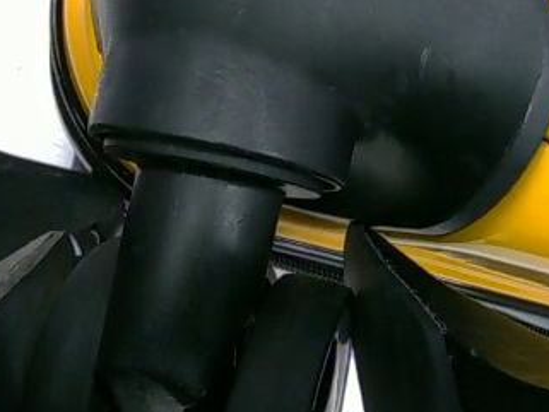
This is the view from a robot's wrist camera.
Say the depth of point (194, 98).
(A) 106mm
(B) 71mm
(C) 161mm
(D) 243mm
(A)
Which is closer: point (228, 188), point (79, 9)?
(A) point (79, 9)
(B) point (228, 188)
(B)
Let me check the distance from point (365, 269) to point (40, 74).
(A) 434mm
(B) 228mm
(B)
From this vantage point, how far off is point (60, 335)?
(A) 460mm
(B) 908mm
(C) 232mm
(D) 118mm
(D)
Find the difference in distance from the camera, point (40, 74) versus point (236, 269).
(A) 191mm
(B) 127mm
(A)
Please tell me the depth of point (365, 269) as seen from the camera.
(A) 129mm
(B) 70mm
(A)
